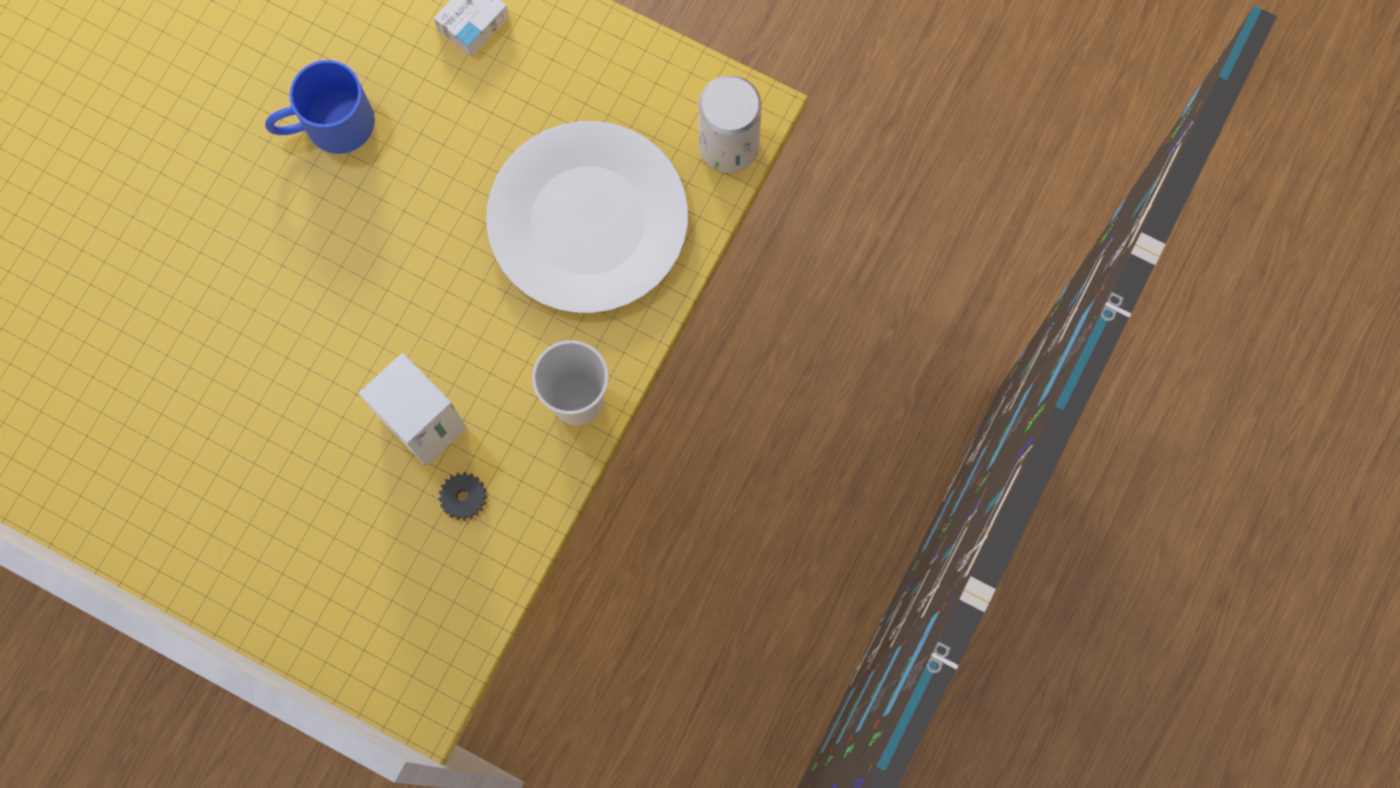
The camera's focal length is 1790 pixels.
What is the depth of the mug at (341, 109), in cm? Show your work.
Real span ≈ 9.4 cm
Opposite edges: (289, 92), (374, 120)
Apparent span = √((374 − 289)² + (120 − 92)²) = 89 px
Depth = focal length × real span / apparent span = 1790 × 9.4 / 89 = 189.1 cm
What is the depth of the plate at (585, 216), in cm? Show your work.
Real span ≈ 21.5 cm
Opposite edges: (487, 216), (686, 216)
Apparent span = 686 − 487 = 199 px
Depth = focal length × real span / apparent span = 1790 × 21.5 / 199 = 193.4 cm
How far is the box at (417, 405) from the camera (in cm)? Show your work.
Real span ≈ 6.1 cm
Opposite edges: (391, 430), (436, 388)
Apparent span = √((436 − 391)² + (430 − 388)²) = 62 px
Depth = focal length × real span / apparent span = 1790 × 6.1 / 62 = 176.1 cm
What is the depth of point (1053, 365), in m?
1.610
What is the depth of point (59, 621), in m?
2.597
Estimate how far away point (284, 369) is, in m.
1.917
